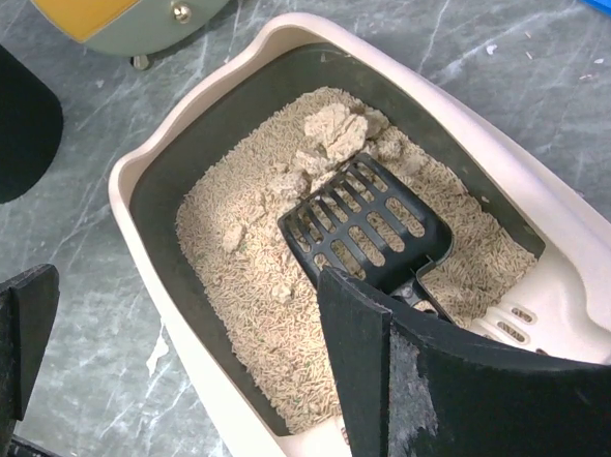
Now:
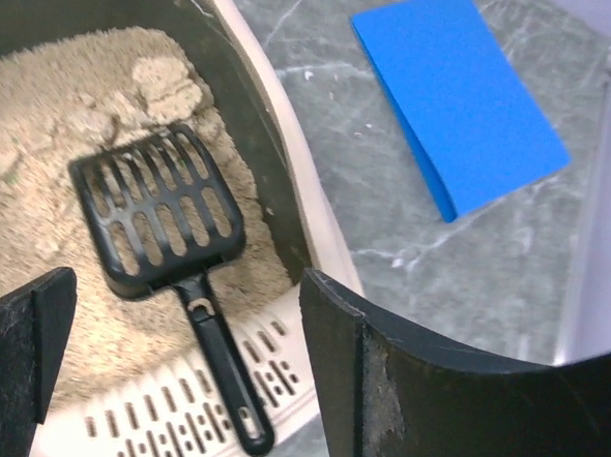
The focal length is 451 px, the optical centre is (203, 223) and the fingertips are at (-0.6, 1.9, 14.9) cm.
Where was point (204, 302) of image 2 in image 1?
[426, 305]
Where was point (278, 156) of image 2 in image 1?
[459, 146]
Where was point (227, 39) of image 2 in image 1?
[372, 66]
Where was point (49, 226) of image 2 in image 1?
[279, 276]
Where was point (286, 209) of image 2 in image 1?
[494, 191]
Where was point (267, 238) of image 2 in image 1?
[496, 227]
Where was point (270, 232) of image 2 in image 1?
[496, 220]
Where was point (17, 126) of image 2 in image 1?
[236, 207]
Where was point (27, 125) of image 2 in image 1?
[243, 204]
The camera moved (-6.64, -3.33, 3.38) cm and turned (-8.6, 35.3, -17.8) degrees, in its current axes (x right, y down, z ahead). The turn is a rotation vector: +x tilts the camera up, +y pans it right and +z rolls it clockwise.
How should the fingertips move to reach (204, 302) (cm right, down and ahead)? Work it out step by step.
Same point in image 1: (426, 305)
Lens distortion: small
Corrected for the turn = (426, 305) rotated by (8.6, -35.3, 17.8) degrees = (112, 248)
Shift in x = 112 - 204 = -92 px
Pixels from centre = 112 - 203 = -91 px
Depth = (focal length * move right - pixels from centre * move ahead) / shift = (451 * (-6.64) - (-91) * 3.38) / (-92) = (-2994.64 - (-307.58)) / (-92) = -2687.06 / (-92) = 29.2 cm
Right of the camera = (x - centre x) * depth / focal length = (204 - 203) * 29.2 / 451 = 0.1 cm
Down from the camera = (y - centre y) * depth / focal length = (302 - 223) * 29.2 / 451 = 5.1 cm
From the fingertips = (right, down, depth) - fingertips = (0.1, 5.1, 29.2) - (-0.6, 1.9, 14.9) = (0.7, 3.2, 14.3) cm
If I closed now, would that point be between the fingertips? no
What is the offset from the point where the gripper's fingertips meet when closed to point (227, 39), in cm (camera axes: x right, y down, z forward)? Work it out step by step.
Same point in image 1: (372, 66)
Lens distortion: small
Corrected for the turn = (372, 66) rotated by (8.6, -35.3, 17.8) degrees = (141, 15)
Shift in x = 141 - 227 = -86 px
Pixels from centre = 141 - 203 = -62 px
Depth = (focal length * move right - pixels from centre * move ahead) / shift = (451 * (-6.64) - (-62) * 3.38) / (-86) = (-2994.64 - (-209.56)) / (-86) = -2785.08 / (-86) = 32.4 cm
Right of the camera = (x - centre x) * depth / focal length = (227 - 203) * 32.4 / 451 = 1.7 cm
Down from the camera = (y - centre y) * depth / focal length = (39 - 223) * 32.4 / 451 = -13.2 cm
From the fingertips = (right, down, depth) - fingertips = (1.7, -13.2, 32.4) - (-0.6, 1.9, 14.9) = (2.3, -15.1, 17.5) cm
If I closed now, would that point be between the fingertips? no
